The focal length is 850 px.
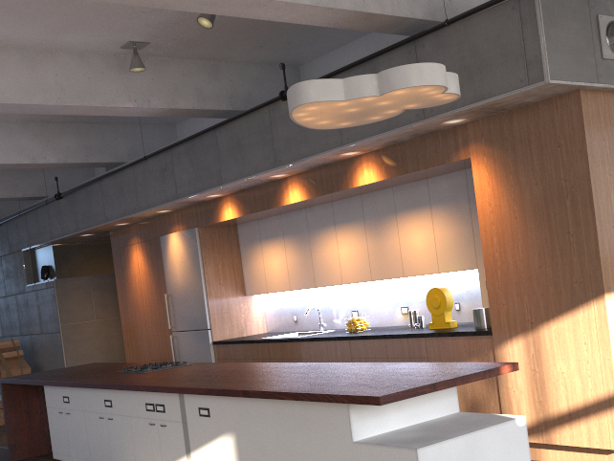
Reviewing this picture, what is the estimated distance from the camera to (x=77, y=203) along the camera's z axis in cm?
1199

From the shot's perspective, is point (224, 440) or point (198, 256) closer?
point (224, 440)

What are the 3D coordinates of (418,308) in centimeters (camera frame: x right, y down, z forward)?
(112, 79, 848)

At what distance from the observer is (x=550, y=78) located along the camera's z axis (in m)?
5.57

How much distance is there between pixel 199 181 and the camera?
926 centimetres

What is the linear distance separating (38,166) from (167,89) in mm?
3146

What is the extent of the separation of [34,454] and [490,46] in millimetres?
7053

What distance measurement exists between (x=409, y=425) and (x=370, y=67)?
122 inches

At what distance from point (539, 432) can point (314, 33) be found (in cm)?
429

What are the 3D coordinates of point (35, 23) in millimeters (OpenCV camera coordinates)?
(-2193, -1667, 7085)

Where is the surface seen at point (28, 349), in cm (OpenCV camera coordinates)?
(-463, 199, 1418)

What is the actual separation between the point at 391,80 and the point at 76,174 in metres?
9.84

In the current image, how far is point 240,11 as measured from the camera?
5823 mm

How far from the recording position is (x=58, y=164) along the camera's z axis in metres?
10.8

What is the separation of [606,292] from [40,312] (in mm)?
10008

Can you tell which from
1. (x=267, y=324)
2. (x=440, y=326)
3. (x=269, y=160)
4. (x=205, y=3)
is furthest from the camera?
(x=267, y=324)

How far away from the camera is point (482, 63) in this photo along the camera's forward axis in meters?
5.99

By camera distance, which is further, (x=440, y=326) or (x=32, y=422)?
(x=32, y=422)

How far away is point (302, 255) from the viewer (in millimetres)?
9598

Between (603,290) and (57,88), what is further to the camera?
(57,88)

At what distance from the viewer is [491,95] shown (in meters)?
5.94

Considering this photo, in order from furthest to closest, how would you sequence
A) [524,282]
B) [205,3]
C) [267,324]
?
[267,324] → [524,282] → [205,3]

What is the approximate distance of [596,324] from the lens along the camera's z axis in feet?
19.3
